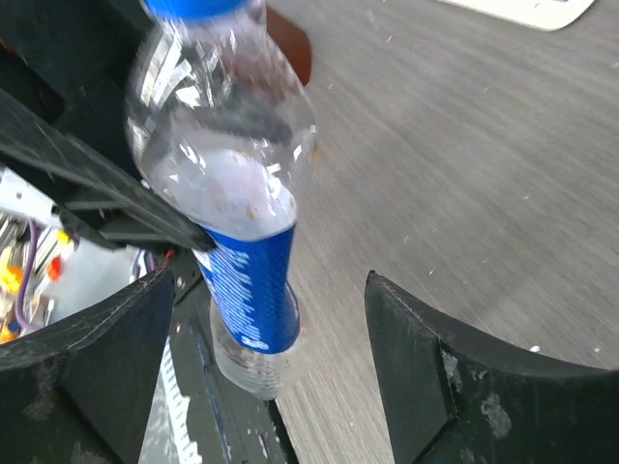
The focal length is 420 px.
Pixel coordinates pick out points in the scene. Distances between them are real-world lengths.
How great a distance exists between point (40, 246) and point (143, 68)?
1016 mm

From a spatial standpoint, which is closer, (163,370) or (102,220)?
(102,220)

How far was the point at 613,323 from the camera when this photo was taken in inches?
9.20

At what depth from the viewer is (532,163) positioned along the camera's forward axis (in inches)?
11.32

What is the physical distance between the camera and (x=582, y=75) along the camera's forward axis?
0.936ft

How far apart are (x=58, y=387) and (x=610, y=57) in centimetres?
34.2

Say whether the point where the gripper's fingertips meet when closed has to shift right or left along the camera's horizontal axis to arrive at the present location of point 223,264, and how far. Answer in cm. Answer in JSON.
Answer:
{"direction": "left", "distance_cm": 1.8}

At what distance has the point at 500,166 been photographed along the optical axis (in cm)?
30.1

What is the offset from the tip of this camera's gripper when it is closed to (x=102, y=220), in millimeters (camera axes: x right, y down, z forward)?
(-86, -23, 47)

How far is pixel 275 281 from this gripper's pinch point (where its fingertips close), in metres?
0.019

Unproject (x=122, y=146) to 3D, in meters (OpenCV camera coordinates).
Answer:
(-0.093, -0.042, 0.200)

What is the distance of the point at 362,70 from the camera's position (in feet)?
1.387

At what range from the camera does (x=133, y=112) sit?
0.431ft

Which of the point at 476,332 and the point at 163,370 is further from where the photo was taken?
the point at 163,370

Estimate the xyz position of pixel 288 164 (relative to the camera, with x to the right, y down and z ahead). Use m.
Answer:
(-0.007, -0.022, 0.140)

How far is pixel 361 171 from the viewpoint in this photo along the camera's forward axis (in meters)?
0.381

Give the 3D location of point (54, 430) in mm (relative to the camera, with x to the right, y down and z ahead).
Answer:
(-44, 34, 68)

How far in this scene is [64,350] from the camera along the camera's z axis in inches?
2.88

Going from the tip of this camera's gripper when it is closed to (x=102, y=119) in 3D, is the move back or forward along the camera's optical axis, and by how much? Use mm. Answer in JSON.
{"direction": "forward", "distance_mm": 40}

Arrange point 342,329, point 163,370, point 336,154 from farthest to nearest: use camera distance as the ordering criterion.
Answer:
1. point 163,370
2. point 336,154
3. point 342,329

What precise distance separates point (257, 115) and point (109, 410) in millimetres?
91

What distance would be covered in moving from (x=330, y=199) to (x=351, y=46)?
0.174 metres

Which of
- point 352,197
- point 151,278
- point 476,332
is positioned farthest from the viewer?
point 352,197

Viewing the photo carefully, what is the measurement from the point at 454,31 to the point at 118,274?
0.546 meters

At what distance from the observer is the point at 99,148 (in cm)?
19.2

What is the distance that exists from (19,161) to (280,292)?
0.122m

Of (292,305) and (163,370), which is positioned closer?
(292,305)
